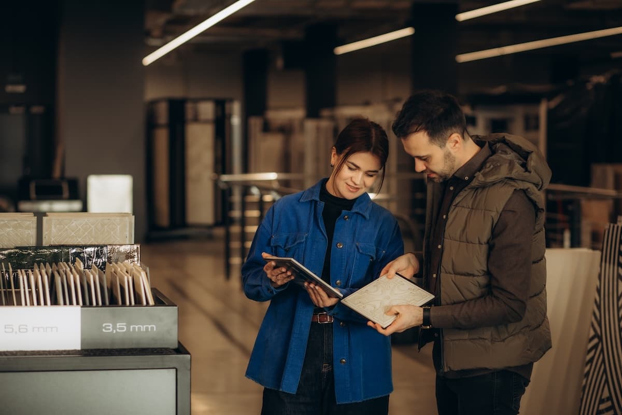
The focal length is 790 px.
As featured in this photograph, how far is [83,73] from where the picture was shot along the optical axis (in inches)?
447

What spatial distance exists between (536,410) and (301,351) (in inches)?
67.5

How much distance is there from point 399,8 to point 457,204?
10886 mm

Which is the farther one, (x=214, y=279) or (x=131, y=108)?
(x=131, y=108)

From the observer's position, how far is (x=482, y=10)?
329 inches

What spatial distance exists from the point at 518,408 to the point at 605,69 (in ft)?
66.9

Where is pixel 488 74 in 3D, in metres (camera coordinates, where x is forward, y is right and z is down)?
(22.12, 4.99, -3.73)

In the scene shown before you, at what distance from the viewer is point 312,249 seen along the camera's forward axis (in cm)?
244

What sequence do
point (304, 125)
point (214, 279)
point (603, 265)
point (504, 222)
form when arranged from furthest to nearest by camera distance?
point (304, 125) > point (214, 279) > point (603, 265) > point (504, 222)

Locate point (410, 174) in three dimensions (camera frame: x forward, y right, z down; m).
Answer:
(10.17, 1.29, -0.42)

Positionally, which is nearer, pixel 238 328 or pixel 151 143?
pixel 238 328

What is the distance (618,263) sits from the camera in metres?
3.18

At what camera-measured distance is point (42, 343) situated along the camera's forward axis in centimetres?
174

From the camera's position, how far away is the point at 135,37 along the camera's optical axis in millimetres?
11547

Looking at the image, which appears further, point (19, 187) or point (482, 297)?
point (19, 187)

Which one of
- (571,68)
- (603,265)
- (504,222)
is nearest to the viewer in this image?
(504,222)

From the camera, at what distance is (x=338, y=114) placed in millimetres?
13891

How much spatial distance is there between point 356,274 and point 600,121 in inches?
283

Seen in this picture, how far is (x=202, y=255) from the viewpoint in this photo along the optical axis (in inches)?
447

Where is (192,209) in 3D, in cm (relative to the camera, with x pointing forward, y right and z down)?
(1339, -201, 4)

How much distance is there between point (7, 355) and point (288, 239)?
986mm

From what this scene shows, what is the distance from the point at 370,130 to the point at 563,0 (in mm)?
9061

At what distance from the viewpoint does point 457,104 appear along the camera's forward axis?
2299mm
